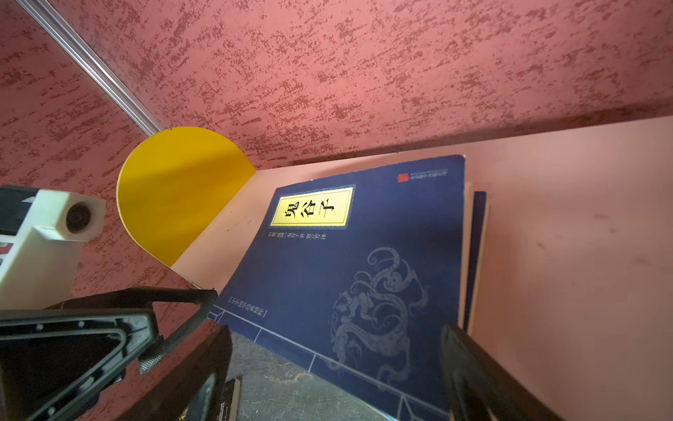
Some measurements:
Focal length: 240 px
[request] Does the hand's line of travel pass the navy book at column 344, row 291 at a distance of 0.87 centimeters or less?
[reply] No
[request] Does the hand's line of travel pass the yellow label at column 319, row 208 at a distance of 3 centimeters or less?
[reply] Yes
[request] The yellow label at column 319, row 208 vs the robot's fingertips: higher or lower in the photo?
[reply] The yellow label at column 319, row 208 is higher in the photo.
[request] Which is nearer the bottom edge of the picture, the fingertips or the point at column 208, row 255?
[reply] The fingertips are nearer the bottom of the picture than the point at column 208, row 255.
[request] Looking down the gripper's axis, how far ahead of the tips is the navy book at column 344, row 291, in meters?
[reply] It's 0.044 meters.
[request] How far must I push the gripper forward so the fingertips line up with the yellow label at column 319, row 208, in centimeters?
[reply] About 11.4 centimeters, forward only.
